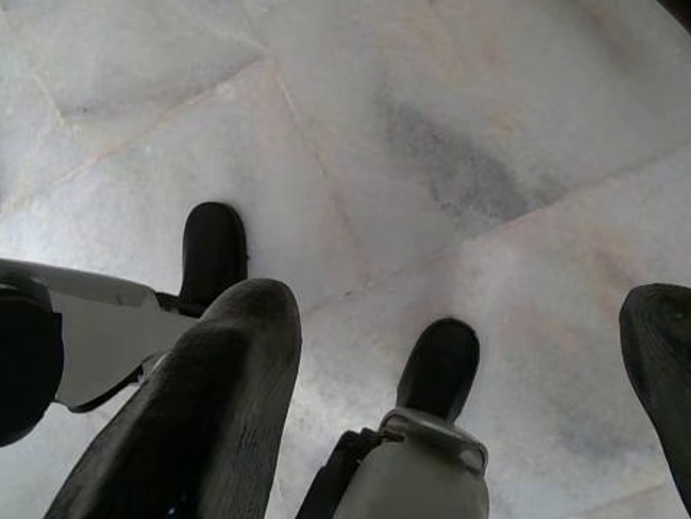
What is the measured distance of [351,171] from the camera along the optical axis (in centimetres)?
63.4

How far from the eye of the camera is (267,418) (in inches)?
3.17

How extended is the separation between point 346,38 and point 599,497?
56.2cm

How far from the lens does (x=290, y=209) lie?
0.648m

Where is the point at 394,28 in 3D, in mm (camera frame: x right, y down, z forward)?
(53, -246, 620)

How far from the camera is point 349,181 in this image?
0.635m

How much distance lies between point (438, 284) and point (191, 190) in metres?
0.294

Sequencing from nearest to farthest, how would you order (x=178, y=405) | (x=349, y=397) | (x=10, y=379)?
(x=178, y=405), (x=10, y=379), (x=349, y=397)

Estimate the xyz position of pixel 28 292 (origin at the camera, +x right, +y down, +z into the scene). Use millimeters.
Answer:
(-183, 19, 346)

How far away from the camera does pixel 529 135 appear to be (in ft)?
1.967

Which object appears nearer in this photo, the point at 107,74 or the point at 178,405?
the point at 178,405

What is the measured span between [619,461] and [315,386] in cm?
33.7

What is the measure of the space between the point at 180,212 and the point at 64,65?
0.217 m

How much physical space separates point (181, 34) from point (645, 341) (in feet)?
2.185

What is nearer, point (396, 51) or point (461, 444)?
point (461, 444)

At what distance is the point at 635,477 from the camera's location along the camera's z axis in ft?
1.973

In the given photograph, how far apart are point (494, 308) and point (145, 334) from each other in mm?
358

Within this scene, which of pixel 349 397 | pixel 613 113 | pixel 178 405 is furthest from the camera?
pixel 349 397

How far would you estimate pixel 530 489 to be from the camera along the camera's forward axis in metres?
0.623

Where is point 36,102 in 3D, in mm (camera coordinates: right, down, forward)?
(-356, -182, 690)

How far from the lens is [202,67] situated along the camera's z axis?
0.654 meters

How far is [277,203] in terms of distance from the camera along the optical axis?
2.132ft
